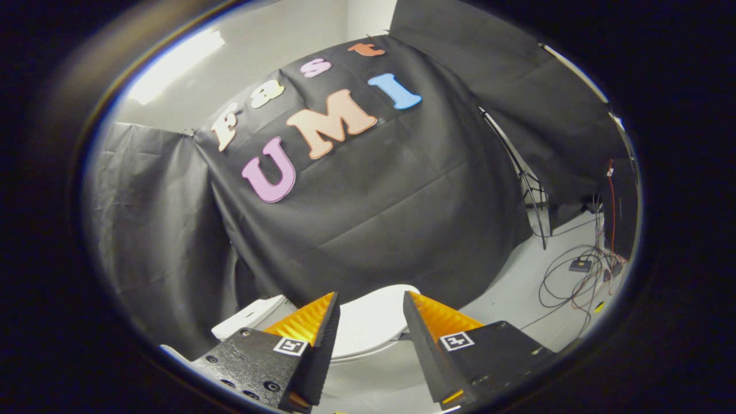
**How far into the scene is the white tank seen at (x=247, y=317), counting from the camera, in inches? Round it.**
Approximately 13 in.

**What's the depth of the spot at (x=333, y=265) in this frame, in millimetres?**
That's 735 mm.

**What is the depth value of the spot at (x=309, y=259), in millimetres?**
About 746 mm from the camera.

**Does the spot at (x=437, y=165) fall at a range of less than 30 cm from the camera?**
nope

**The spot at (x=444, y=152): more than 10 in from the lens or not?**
yep

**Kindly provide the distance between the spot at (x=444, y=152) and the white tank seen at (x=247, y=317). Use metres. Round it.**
roughly 0.96 m

